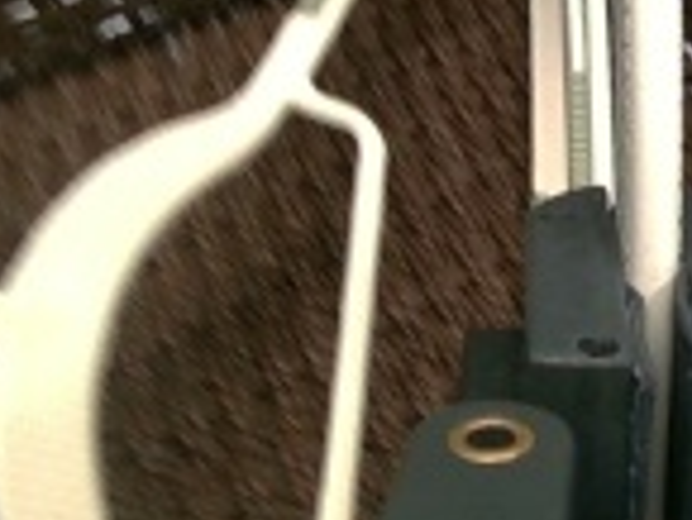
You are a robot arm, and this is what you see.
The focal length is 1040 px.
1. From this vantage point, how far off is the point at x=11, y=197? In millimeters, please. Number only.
311
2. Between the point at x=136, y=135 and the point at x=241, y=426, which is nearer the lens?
point at x=241, y=426
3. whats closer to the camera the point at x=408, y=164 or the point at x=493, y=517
point at x=493, y=517
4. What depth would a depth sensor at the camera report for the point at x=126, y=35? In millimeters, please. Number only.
335
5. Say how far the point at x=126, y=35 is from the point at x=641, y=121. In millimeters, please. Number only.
271
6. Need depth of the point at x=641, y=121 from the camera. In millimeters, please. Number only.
87
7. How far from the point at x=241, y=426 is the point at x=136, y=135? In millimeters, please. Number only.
100
